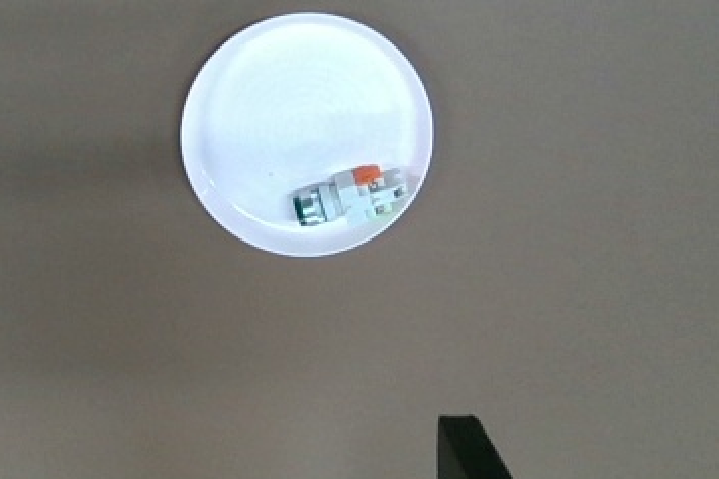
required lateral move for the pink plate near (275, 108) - Right
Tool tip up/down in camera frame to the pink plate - Up
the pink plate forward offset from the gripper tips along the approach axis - 425 mm
